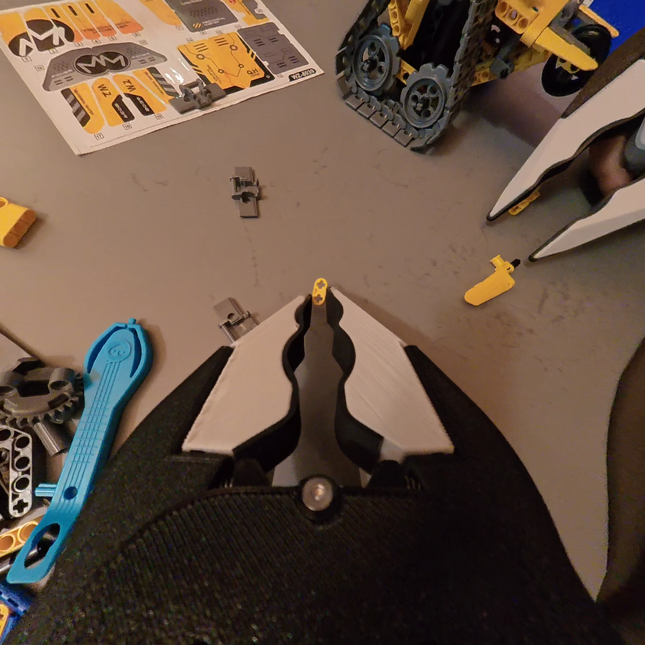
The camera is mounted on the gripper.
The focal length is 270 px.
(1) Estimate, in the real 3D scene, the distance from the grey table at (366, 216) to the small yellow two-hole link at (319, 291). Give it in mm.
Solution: 74 mm
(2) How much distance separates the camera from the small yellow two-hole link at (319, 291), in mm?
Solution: 154 mm
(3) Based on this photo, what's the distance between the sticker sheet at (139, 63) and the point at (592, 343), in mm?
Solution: 377 mm
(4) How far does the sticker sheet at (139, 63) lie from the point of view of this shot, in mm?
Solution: 189 mm
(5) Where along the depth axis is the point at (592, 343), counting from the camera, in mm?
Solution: 194 mm
